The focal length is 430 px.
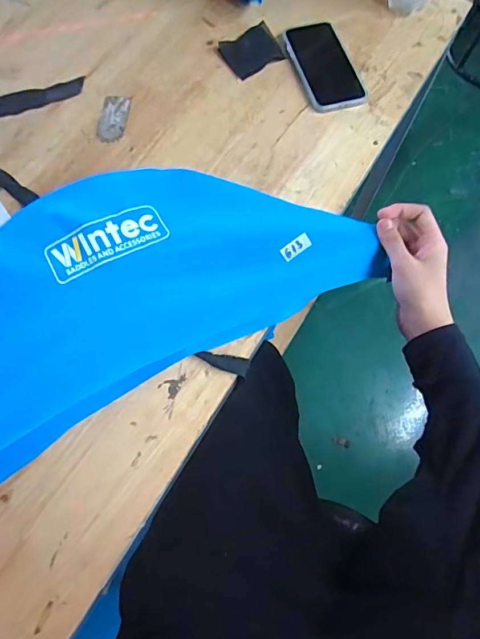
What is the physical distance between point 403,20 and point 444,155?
105.4 centimetres

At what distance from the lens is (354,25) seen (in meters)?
0.612

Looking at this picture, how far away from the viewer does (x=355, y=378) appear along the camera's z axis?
1.240m

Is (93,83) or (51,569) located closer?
(51,569)

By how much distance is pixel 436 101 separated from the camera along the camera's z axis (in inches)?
66.31

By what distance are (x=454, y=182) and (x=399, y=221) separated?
1.256m

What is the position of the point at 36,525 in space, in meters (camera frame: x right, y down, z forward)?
(-0.179, 0.181, 0.381)

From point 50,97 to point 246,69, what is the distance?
0.255 meters

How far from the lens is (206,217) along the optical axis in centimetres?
46.9

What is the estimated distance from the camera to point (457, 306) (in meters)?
1.488

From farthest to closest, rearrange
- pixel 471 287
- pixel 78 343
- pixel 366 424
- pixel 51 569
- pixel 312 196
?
pixel 471 287, pixel 366 424, pixel 312 196, pixel 78 343, pixel 51 569

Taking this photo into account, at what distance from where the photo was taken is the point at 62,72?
1.831 ft

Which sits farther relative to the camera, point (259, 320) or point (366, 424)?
point (366, 424)

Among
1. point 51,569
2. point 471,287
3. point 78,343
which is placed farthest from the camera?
point 471,287

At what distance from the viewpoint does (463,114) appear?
5.493 feet

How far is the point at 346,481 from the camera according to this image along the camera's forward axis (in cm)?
114.6

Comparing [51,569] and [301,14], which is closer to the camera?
[51,569]

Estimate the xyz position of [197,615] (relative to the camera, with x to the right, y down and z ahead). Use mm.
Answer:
(-39, 270, 395)

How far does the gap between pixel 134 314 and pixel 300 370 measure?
84.5 cm

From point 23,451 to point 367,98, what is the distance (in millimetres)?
575

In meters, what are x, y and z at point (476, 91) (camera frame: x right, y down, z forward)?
(0.917, -0.886, 1.681)

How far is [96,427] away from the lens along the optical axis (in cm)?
41.3

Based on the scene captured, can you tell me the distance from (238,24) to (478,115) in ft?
4.794
